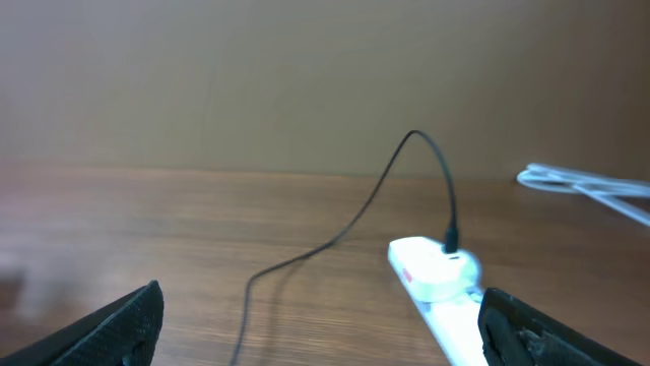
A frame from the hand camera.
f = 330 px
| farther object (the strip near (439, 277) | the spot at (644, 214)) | the spot at (644, 214) |
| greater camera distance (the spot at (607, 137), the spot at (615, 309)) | the spot at (607, 137) |
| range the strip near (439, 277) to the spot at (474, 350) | 6.3 cm |
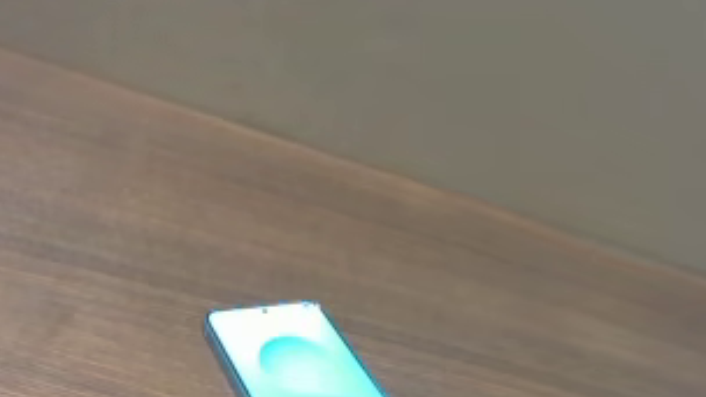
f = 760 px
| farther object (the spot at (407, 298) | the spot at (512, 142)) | the spot at (512, 142) |
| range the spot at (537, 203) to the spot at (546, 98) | 9.4 cm |
